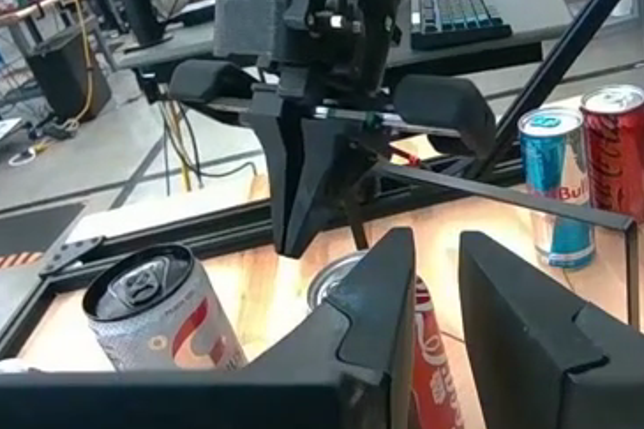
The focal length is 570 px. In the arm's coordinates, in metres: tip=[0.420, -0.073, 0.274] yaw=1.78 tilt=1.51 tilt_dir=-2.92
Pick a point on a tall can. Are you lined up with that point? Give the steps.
Tall can: pixel (161, 327)
Where the gripper would land, going straight down: below the picture
Offset right in the picture ≈ -0.132 m
Offset up in the picture ≈ 0.111 m
Picture right, in the arm's axes = (cos(yaw), sin(yaw)) = (cos(1.78), sin(1.78)) = (-0.208, 0.978)
Picture up, in the arm's axes = (-sin(yaw), cos(yaw)) = (-0.978, -0.208)
Move = offset right × picture right + offset up × picture up = -0.132 × (-0.208, 0.978) + 0.111 × (-0.978, -0.208) = (-0.081, -0.152) m
Target = tip + move = (0.420, -0.073) + (-0.081, -0.152) = (0.339, -0.225) m
Length of the move = √((-0.081)² + (-0.152)²) = 0.172 m
Lined up (within 0.02 m)? 0.172 ≥ 0.02, so no
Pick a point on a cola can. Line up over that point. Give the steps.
Cola can: pixel (436, 428)
Where the gripper would land, going straight down: below the picture
Offset right in the picture ≈ -0.024 m
Offset up in the picture ≈ 0.122 m
Picture right, in the arm's axes = (cos(yaw), sin(yaw)) = (cos(1.78), sin(1.78)) = (-0.208, 0.978)
Picture up, in the arm's axes = (-sin(yaw), cos(yaw)) = (-0.978, -0.208)
Move = offset right × picture right + offset up × picture up = -0.024 × (-0.208, 0.978) + 0.122 × (-0.978, -0.208) = (-0.114, -0.049) m
Target = tip + move = (0.420, -0.073) + (-0.114, -0.049) = (0.306, -0.122) m
Length of the move = √((-0.114)² + (-0.049)²) = 0.124 m
Lined up to begin with (within 0.02 m)? 0.124 ≥ 0.02, so no
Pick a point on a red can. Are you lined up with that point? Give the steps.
Red can: pixel (616, 106)
Where the gripper would land, going straight down: below the picture
Offset right in the picture ≈ 0.161 m
Offset up in the picture ≈ 0.363 m
Picture right, in the arm's axes = (cos(yaw), sin(yaw)) = (cos(1.78), sin(1.78)) = (-0.208, 0.978)
Picture up, in the arm's axes = (-sin(yaw), cos(yaw)) = (-0.978, -0.208)
Move = offset right × picture right + offset up × picture up = 0.161 × (-0.208, 0.978) + 0.363 × (-0.978, -0.208) = (-0.389, 0.082) m
Target = tip + move = (0.420, -0.073) + (-0.389, 0.082) = (0.031, 0.009) m
Length of the move = √((-0.389)² + 0.082²) = 0.398 m
Lined up (within 0.02 m)? 0.398 ≥ 0.02, so no
